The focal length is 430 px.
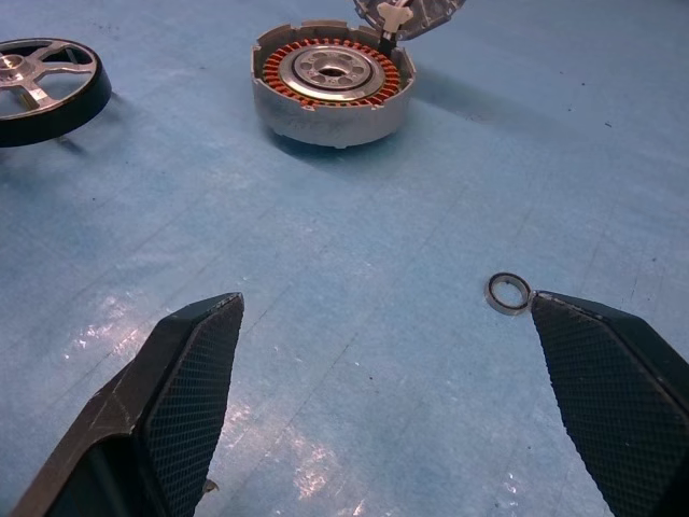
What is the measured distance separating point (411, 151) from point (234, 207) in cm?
11.4

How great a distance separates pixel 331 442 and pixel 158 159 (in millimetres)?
179

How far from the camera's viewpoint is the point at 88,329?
7.03 inches

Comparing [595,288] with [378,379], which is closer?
[378,379]

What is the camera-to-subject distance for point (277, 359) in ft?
0.579

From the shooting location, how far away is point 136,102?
27.1 cm

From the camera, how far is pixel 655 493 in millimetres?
64

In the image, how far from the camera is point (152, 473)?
0.061 m

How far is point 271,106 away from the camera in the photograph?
0.239 m

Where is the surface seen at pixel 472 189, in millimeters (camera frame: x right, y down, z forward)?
(77, -40, 246)

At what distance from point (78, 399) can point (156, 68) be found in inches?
9.17

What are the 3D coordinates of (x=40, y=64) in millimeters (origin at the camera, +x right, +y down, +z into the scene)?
(-173, -113, 244)

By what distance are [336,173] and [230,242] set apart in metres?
0.075

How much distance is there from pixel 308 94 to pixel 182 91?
9.8cm

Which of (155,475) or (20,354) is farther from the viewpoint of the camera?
(20,354)

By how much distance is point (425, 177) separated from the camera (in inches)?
9.81

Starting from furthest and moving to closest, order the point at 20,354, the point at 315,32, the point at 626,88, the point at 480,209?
the point at 626,88
the point at 315,32
the point at 480,209
the point at 20,354

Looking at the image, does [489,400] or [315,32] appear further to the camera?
[315,32]

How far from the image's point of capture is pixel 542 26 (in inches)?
15.24

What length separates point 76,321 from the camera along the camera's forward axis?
18.0 centimetres

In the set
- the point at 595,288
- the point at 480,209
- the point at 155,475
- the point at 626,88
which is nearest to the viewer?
the point at 155,475

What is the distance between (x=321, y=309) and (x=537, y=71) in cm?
27.8

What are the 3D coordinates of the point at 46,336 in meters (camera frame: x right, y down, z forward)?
(-0.121, 0.033, 0.175)
